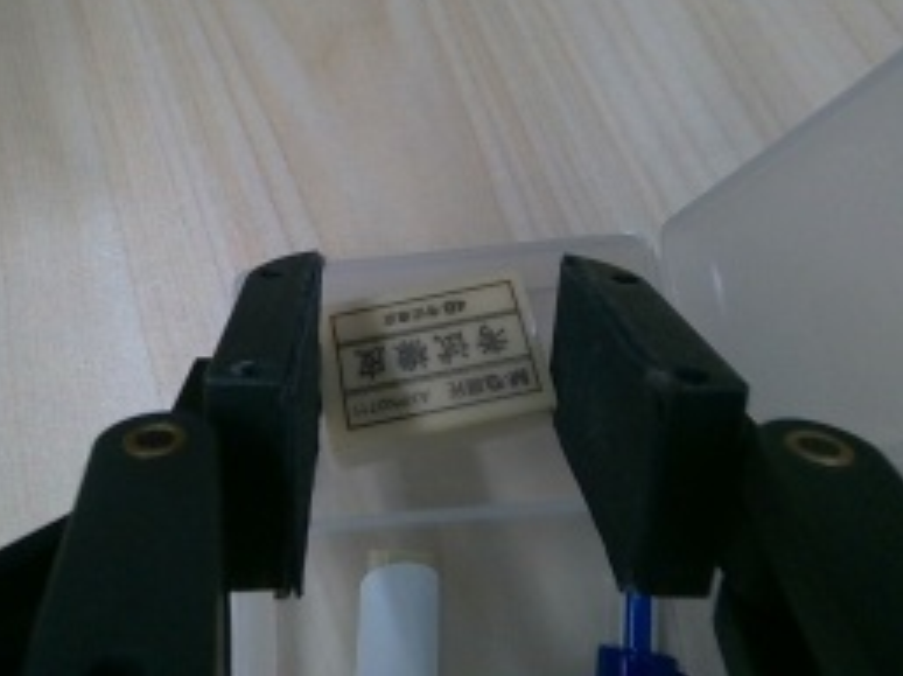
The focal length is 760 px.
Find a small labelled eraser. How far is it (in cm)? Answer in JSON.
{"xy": [432, 359], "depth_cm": 10.1}
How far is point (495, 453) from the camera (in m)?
0.136
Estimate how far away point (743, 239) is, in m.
0.127
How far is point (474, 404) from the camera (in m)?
0.098
